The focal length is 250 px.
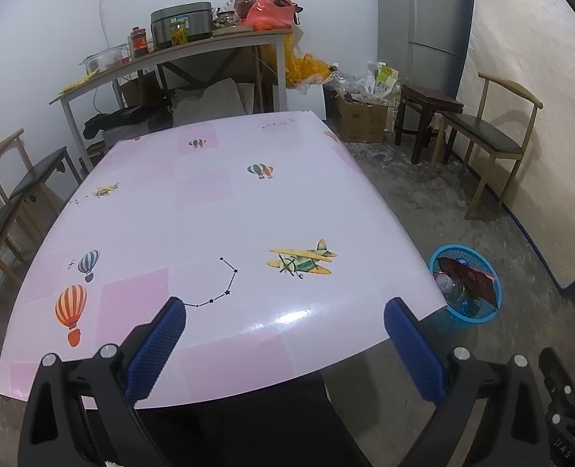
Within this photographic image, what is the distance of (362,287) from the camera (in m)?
0.232

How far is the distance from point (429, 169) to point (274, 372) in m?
1.378

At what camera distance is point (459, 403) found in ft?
0.137

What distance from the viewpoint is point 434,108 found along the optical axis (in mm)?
1058

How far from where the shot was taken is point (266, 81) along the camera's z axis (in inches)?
60.56

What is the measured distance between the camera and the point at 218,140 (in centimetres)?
50.5

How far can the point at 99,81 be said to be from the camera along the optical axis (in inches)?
26.89

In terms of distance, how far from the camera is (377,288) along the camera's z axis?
9.09 inches

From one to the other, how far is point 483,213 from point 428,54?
1.200 m

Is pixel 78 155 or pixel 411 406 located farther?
pixel 78 155

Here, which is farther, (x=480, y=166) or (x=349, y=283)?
(x=480, y=166)

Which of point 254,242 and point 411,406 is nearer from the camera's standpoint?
point 254,242

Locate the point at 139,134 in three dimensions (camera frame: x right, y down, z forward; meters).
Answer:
(-0.779, -0.529, 1.058)

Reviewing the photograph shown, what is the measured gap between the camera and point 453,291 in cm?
49.9

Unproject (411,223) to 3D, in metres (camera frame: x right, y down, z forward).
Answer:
(0.545, -0.045, 0.988)

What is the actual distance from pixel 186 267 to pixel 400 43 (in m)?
2.038

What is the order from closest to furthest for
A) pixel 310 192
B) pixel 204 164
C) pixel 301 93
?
1. pixel 310 192
2. pixel 204 164
3. pixel 301 93

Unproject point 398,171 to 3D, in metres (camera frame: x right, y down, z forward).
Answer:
(0.637, -0.358, 1.285)

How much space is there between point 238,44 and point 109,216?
0.798 metres

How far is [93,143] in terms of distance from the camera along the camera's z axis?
4.235ft

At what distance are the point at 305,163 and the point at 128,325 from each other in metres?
0.354

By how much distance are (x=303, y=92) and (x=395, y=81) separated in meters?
0.686

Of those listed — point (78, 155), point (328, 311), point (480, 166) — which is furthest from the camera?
point (480, 166)
